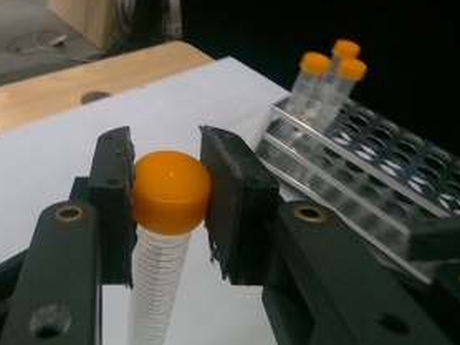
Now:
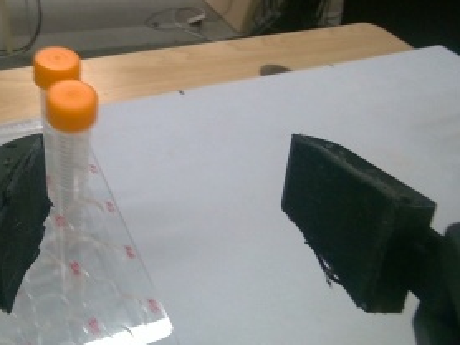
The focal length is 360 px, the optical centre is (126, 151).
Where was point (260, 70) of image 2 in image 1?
[81, 99]
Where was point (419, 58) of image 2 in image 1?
[214, 70]
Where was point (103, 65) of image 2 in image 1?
out of view
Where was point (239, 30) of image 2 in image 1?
[100, 47]
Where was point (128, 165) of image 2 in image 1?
out of view
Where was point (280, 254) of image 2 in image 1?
hidden
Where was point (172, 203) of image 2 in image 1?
out of view
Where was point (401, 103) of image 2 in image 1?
[198, 113]
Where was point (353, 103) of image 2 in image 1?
[158, 120]
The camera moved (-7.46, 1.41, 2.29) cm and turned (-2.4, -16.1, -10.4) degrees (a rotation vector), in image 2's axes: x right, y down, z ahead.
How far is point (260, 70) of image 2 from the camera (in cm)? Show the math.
Same point in image 1: (81, 99)
Lens distortion: small
With the camera's turn undone = (81, 99) rotated by (2.4, 16.1, 10.4) degrees = (194, 85)
Disparity in x = 194 - 260 = -66 px
Pixels from centre = 194 - 126 = 68 px
Depth = (focal length × move right - pixels from centre × move ahead) / disparity = (360 × (-7.46) - 68 × 2.29) / (-66) = (-2685.6 - 155.72) / (-66) = -2841.32 / (-66) = 43.1 cm
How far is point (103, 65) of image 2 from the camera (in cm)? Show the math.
Same point in image 1: out of view, so can't triangulate
Depth by eye ≈ 40.1 cm
